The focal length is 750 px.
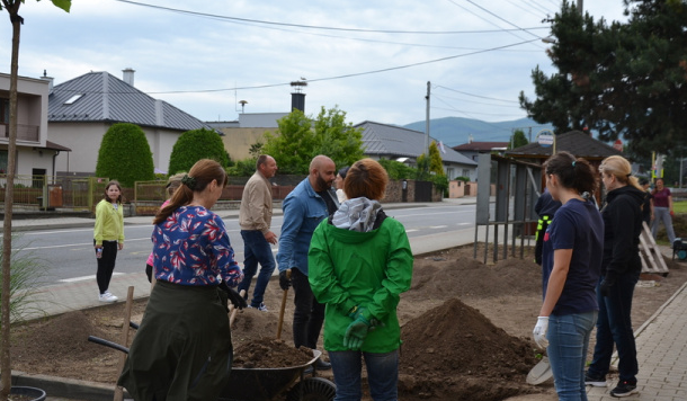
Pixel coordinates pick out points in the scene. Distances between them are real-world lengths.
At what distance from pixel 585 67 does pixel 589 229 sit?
2038 cm

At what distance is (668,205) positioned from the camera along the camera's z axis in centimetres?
1982

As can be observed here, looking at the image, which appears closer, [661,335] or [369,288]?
[369,288]

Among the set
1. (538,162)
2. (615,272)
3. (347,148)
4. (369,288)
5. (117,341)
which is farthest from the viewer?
(347,148)

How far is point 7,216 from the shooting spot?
4192 mm

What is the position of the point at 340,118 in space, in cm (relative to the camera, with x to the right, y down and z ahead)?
(-19, -564, 5219)

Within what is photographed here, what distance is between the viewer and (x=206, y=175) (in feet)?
13.8

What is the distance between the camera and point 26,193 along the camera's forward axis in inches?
1178

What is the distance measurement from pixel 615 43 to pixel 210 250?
68.4 ft

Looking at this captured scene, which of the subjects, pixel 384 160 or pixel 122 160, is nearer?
pixel 122 160

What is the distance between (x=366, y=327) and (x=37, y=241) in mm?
17149

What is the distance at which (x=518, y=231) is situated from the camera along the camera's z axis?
70.9ft

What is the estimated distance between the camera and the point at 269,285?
1189cm

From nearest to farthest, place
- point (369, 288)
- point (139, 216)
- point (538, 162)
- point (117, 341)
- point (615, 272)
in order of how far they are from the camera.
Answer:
point (369, 288) < point (615, 272) < point (117, 341) < point (538, 162) < point (139, 216)

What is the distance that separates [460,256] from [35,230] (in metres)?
13.6

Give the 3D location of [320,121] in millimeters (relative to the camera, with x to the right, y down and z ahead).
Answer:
(-1587, -5454, 51909)

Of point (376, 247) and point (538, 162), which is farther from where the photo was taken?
point (538, 162)

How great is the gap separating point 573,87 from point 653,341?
16.3 m

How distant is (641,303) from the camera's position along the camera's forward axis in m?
11.7

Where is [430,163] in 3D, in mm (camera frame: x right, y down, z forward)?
(8083, -3388, 69891)

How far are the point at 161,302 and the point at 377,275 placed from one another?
1.15 m

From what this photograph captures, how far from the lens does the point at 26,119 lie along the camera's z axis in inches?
1686

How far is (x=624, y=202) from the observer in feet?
20.2
